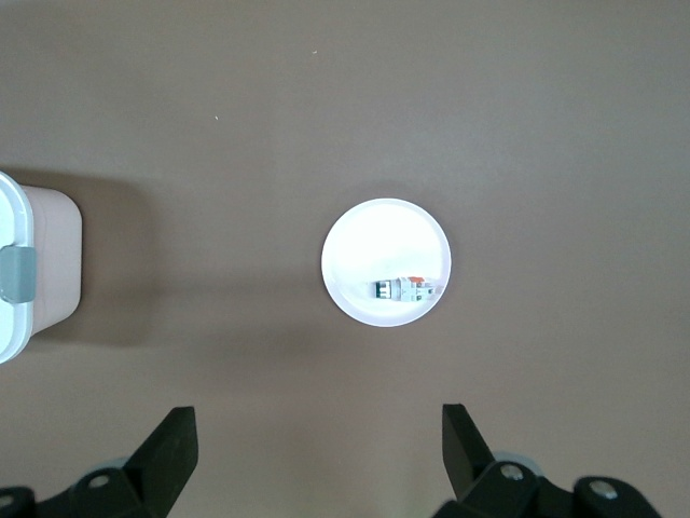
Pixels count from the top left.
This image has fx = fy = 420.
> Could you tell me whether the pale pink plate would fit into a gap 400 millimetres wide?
Yes
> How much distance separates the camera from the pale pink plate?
Roughly 606 millimetres
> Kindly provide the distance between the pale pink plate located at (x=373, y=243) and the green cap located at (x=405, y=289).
Roughly 82 millimetres
